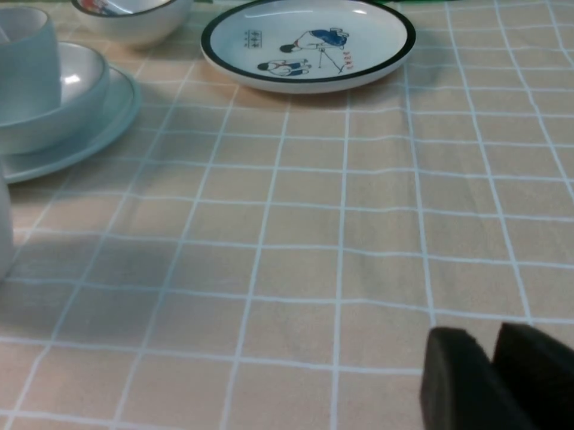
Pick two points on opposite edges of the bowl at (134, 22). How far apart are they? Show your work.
Actual size ≈ 8.8 cm
Edges: (82, 23), (182, 23)
Apparent size = 182 - 82 = 100 px
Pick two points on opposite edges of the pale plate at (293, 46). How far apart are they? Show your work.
Actual size ≈ 18.3 cm
Edges: (201, 46), (412, 46)
Apparent size = 412 - 201 = 211 px
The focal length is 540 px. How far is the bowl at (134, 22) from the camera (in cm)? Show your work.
Depth = focal length · actual size / apparent size = 540 · 8.8 / 100 = 47.5 cm
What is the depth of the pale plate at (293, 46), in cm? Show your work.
Depth = focal length · actual size / apparent size = 540 · 18.3 / 211 = 46.8 cm
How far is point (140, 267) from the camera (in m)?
0.316
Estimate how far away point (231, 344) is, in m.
0.274
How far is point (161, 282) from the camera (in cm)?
30.7
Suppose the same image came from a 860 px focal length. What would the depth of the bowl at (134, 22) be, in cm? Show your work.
Depth = focal length · actual size / apparent size = 860 · 8.8 / 100 = 75.7 cm
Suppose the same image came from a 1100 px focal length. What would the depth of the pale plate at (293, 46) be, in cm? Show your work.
Depth = focal length · actual size / apparent size = 1100 · 18.3 / 211 = 95.4 cm
